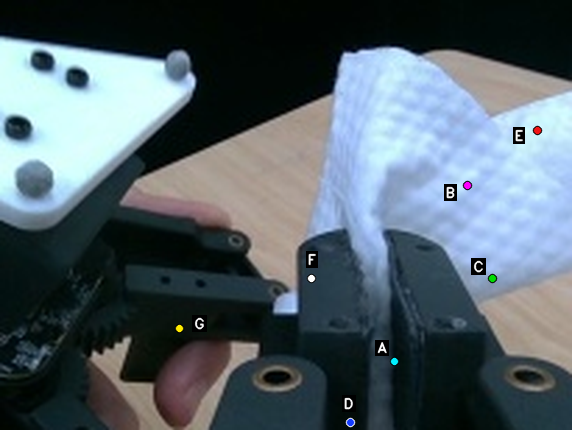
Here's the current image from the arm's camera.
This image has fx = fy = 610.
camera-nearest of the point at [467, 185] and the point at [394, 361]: the point at [394, 361]
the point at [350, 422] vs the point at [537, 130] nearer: the point at [350, 422]
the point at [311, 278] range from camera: 9 cm
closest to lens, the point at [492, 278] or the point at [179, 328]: the point at [492, 278]
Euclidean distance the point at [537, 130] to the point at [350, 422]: 9 cm
